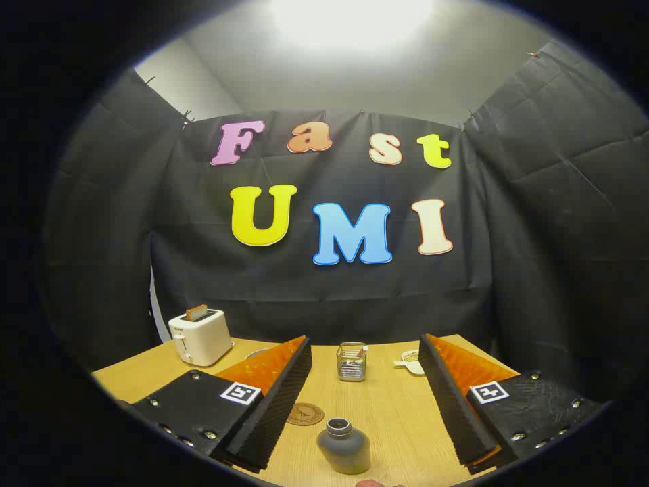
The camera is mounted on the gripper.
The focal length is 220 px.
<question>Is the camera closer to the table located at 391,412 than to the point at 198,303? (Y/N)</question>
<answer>Y</answer>
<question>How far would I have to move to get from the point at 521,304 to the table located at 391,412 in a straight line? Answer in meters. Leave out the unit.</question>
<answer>0.679</answer>
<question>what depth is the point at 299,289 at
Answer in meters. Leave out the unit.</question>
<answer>0.882</answer>
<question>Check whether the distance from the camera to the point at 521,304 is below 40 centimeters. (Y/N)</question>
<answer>N</answer>
